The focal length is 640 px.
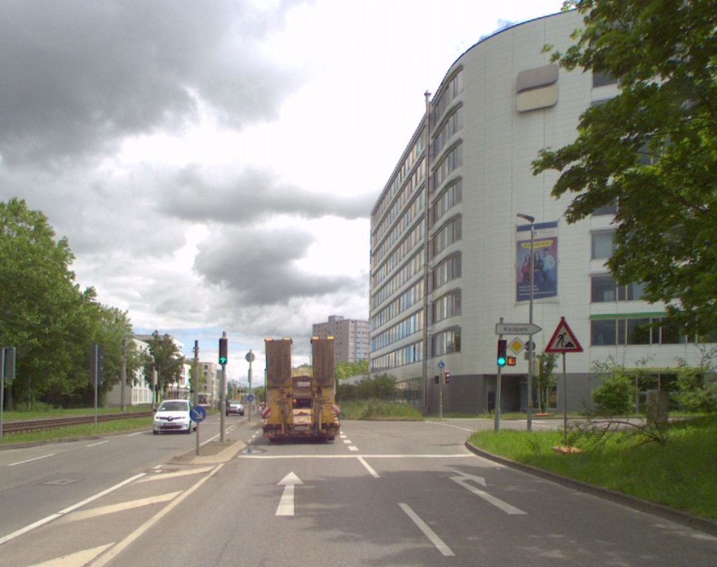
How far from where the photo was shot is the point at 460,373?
5649 cm

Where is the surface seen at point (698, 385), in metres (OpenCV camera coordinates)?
(21.12, 6.54, 41.97)

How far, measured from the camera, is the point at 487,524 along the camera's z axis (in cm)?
744

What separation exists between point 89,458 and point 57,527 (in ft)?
30.8

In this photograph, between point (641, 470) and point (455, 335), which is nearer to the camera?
point (641, 470)

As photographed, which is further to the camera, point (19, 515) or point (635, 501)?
point (635, 501)

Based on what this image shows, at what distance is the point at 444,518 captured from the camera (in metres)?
7.78

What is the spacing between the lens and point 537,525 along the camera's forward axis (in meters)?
7.35

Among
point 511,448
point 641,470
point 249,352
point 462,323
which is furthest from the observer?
point 462,323

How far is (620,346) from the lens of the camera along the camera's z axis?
49.7 m

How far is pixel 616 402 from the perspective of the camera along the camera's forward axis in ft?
126

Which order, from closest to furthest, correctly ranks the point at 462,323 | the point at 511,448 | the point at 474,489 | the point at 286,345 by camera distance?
the point at 474,489, the point at 511,448, the point at 286,345, the point at 462,323

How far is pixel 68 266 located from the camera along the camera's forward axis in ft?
180

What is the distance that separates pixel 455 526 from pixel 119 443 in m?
17.3

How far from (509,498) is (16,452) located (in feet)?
48.6

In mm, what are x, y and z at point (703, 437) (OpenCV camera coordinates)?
(6531, 2966, 12582)

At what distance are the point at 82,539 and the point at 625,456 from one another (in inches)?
382

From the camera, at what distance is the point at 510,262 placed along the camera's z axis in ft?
178

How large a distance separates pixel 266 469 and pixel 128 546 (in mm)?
7108

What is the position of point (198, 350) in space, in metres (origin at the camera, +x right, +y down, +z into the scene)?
(-18.63, 7.50, 71.35)

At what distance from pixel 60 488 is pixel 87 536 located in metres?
4.60

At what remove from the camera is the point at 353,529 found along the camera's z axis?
7.09 metres

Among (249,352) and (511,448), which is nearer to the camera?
(511,448)
